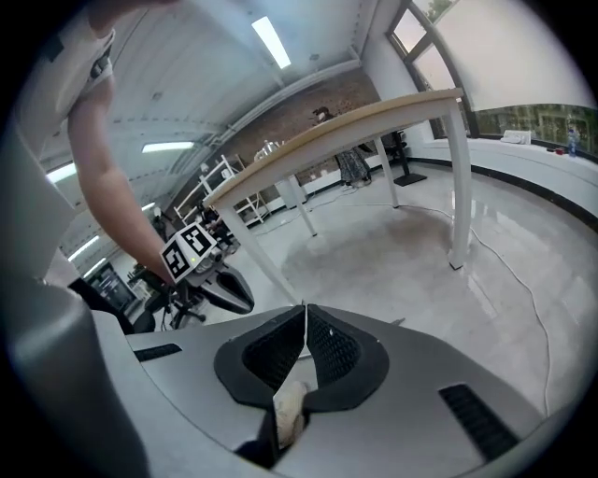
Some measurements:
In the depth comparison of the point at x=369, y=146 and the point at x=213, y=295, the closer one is the point at x=213, y=295.
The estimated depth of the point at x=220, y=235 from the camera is 228 cm.
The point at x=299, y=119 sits 257 cm from the camera.
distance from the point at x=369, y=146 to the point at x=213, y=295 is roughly 352 cm
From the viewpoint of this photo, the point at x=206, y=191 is 341 cm away.
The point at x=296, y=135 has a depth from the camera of 277 cm.
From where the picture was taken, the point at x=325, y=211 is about 194 cm away.
